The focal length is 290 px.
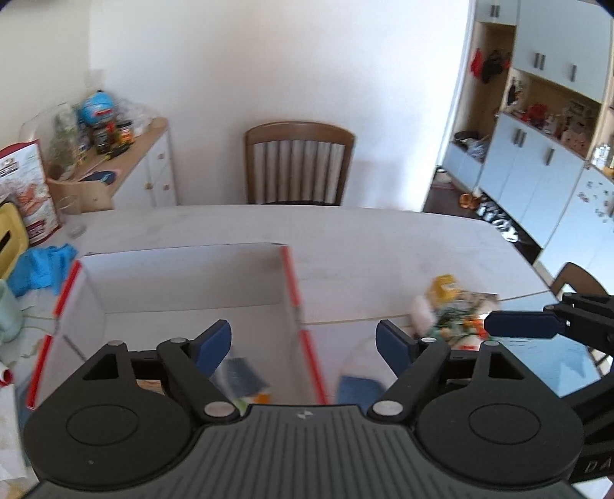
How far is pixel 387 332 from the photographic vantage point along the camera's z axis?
0.12m

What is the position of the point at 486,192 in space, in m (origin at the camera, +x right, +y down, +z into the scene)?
(1.723, -0.607, 2.296)

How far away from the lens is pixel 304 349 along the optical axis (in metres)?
0.25

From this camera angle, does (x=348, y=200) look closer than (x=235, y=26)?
No

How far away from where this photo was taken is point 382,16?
834mm

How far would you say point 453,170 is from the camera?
2.73m

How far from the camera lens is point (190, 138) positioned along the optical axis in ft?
3.51

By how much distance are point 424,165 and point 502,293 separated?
1.06 m

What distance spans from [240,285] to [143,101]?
1.03 m

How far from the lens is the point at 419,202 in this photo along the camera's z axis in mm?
1500

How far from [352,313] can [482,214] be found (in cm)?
244.2

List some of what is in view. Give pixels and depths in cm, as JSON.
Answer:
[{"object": "pale oval table", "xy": [383, 245], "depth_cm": 54.3}, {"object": "wooden slat-back chair", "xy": [299, 163], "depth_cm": 117.2}]

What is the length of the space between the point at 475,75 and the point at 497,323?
325.0 centimetres

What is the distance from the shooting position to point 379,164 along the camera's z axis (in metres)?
1.31

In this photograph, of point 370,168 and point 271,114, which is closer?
point 271,114

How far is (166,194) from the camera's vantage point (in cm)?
104.8

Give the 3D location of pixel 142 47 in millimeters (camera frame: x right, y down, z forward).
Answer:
(-626, -807, 761)

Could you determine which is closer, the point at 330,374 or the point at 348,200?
the point at 330,374
